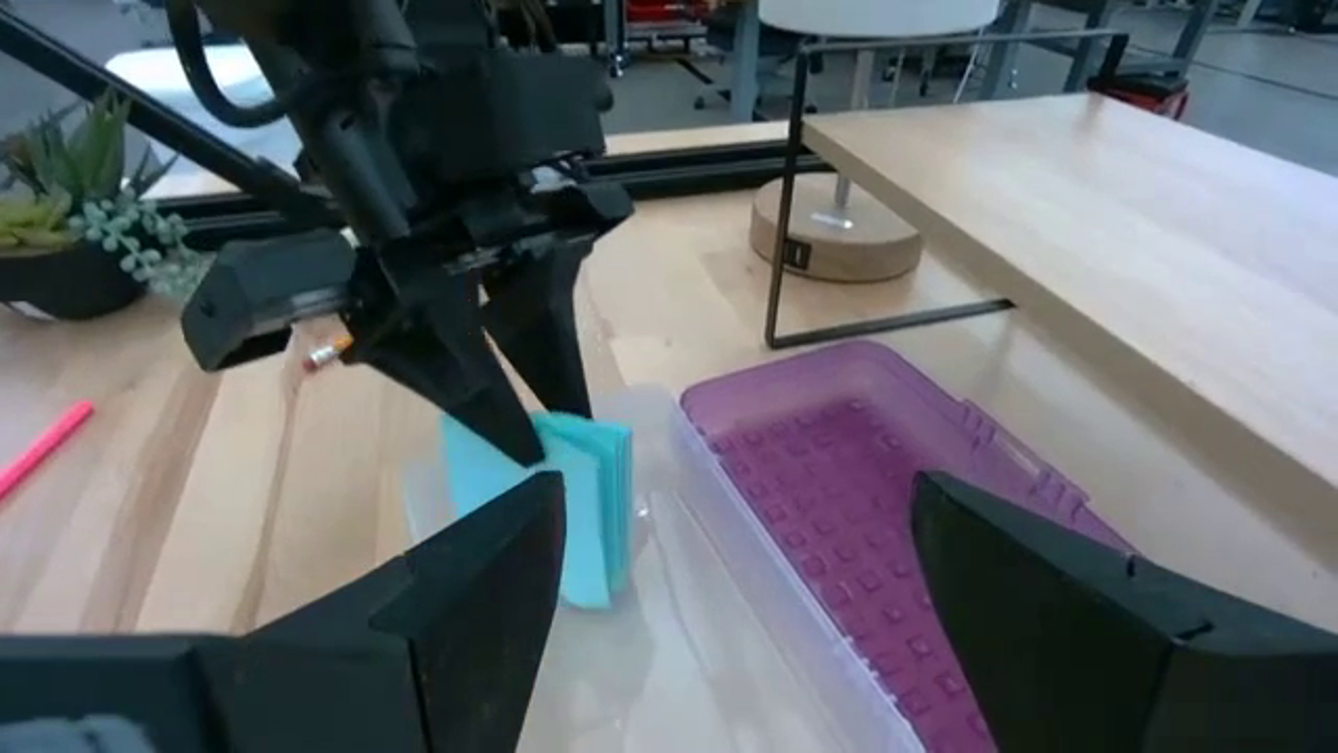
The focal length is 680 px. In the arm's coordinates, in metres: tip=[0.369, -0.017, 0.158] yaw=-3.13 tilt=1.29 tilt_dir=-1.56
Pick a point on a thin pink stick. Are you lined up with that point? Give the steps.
Thin pink stick: at (53, 438)
Where the gripper would land if lowered vertically: below the image
Offset right in the image ≈ -0.341 m
Offset up in the image ≈ 0.191 m
Image right, in the arm's axes = (cos(yaw), sin(yaw)) = (cos(-3.13), sin(-3.13)) = (-1.000, -0.012)
Image up, in the arm's axes = (-sin(yaw), cos(yaw)) = (0.012, -1.000)
Move = offset right · image right + offset up · image up = -0.341 · (-1.000, -0.012) + 0.191 · (0.012, -1.000) = (0.343, -0.187) m
Target = tip + move = (0.369, -0.017) + (0.343, -0.187) = (0.712, -0.204) m
Length of the move = √(0.343² + (-0.187)²) = 0.391 m
Lined up (within 0.02 m)? 0.391 ≥ 0.02, so no
